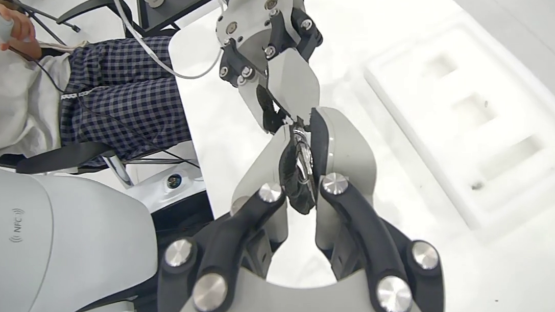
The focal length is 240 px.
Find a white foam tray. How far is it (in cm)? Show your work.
Position in the image: (495, 138)
Opposite edges: (426, 35), (546, 206)
Span in pixels = √((546 − 426)² + (206 − 35)²) = 209 px
Real span ≈ 33.1 cm
Depth = focal length × real span / span in pixels = 240 × 33.1 / 209 = 38.0 cm
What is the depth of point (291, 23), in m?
0.185
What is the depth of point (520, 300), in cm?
29.8
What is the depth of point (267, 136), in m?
0.466
